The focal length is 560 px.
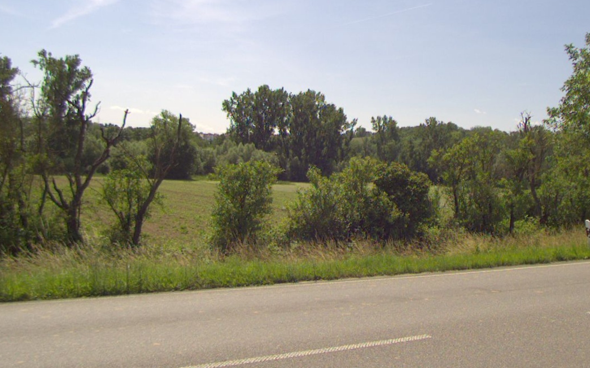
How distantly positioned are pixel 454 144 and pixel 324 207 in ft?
25.7

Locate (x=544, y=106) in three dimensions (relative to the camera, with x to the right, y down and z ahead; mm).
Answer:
(14704, -4366, 32151)

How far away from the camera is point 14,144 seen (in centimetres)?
1557

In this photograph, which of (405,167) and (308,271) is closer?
(308,271)

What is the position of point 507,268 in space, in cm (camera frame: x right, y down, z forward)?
(444, 170, 1136)

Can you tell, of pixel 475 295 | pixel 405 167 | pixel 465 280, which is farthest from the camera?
pixel 405 167

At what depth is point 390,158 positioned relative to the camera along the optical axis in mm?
19863

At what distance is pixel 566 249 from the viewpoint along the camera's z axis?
1414 cm

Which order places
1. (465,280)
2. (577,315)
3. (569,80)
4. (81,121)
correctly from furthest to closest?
1. (569,80)
2. (81,121)
3. (465,280)
4. (577,315)

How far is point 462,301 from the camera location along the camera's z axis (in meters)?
7.87

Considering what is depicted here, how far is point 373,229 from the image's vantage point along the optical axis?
61.3 feet

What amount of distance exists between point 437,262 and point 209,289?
17.7 feet

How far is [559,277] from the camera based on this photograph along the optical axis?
10.2 metres

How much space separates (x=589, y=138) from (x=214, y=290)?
2731 cm

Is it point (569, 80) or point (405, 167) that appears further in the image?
point (569, 80)

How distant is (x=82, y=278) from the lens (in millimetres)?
8616

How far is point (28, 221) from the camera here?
14676 mm

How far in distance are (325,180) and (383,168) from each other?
2.39 metres

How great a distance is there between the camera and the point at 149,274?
9086 millimetres

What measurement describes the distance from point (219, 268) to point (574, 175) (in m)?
22.5

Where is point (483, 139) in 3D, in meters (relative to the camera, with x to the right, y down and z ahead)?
(8.37, -1.89, 24.29)

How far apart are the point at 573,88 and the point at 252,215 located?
23504 mm

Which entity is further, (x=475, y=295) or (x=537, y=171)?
(x=537, y=171)
